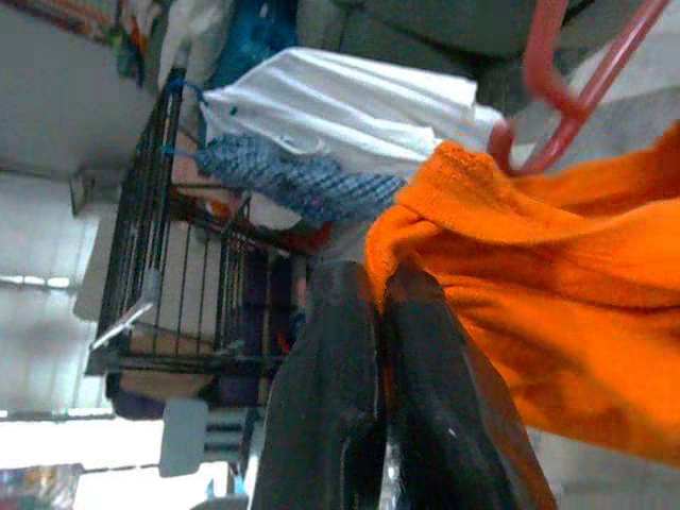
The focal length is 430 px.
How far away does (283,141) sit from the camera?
830 mm

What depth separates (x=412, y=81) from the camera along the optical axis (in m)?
0.78

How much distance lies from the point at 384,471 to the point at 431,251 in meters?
0.05

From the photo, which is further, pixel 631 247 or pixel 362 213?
pixel 362 213

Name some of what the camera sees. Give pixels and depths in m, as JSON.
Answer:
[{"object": "orange cloth", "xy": [553, 320], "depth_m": 0.095}]

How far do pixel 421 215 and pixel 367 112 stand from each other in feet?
2.58

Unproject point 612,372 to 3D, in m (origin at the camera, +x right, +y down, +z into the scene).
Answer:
(0.057, 0.025, 0.089)

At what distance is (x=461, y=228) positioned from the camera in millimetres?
87

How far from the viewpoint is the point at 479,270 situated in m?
0.10

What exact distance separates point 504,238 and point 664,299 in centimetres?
3.7

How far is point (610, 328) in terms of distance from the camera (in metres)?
0.09

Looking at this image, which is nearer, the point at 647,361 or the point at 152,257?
the point at 647,361

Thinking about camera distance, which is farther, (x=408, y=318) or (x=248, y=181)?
(x=248, y=181)

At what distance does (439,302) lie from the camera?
0.07m

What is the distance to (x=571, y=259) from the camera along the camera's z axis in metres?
0.09

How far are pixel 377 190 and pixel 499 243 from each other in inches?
28.93

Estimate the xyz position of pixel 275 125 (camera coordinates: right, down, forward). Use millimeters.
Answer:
(-130, -255, 847)

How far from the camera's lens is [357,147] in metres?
0.83
